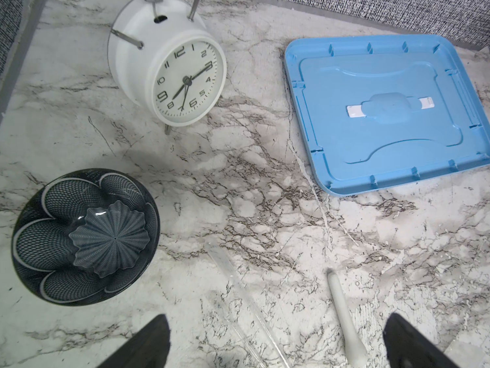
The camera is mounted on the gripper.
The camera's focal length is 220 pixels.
Q1. Would tapping the alarm clock from the right move it closer to the middle of the image? Answer in JSON.
A1. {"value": "no"}

Q2. Between the alarm clock and the image centre, which has the smaller pixel x-coordinate, the centre or the object? Answer in JSON.
A2. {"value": "the object"}

